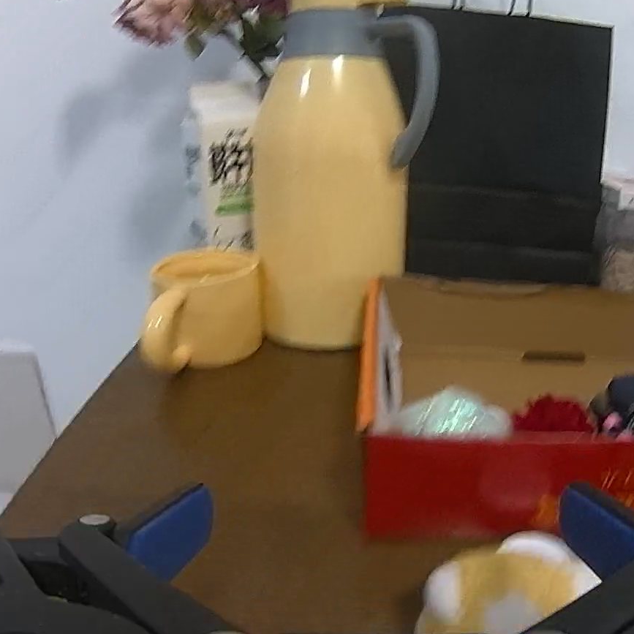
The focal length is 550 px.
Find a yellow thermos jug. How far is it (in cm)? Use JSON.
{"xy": [331, 142], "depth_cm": 40.9}
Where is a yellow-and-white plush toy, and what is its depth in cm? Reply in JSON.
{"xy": [490, 591], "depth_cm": 17.7}
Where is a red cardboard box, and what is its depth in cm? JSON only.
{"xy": [506, 343], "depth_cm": 47.1}
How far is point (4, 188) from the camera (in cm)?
66.3
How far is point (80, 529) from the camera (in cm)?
8.6
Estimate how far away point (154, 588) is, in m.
0.07
